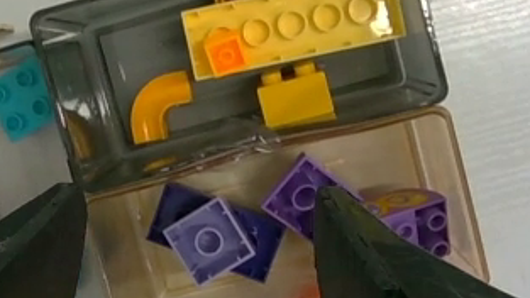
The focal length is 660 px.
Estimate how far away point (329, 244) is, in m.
0.125
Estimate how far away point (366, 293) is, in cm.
9.3
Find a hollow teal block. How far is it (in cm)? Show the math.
Pixel: (19, 99)
Edge pixels: (7, 73), (40, 128)
Span in the image = √((40 − 7)² + (128 − 73)²) = 64 px
Real span ≈ 3.2 cm
Distance = focal length × real span ÷ span in the image = 660 × 3.2 ÷ 64 = 33.0 cm
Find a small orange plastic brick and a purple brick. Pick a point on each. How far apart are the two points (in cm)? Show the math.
Small orange plastic brick: pixel (222, 44), depth ≈ 29.4 cm
Purple brick: pixel (210, 242), depth ≈ 30.9 cm
Gap across the image ≈ 9.1 cm
Depth gap = 30.9 − 29.4 = 1.5 cm
Straight-line distance = √(gap across the image² + depth gap²) = √(9.1² + 1.5²) = 9.2 cm
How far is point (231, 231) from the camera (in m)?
0.308
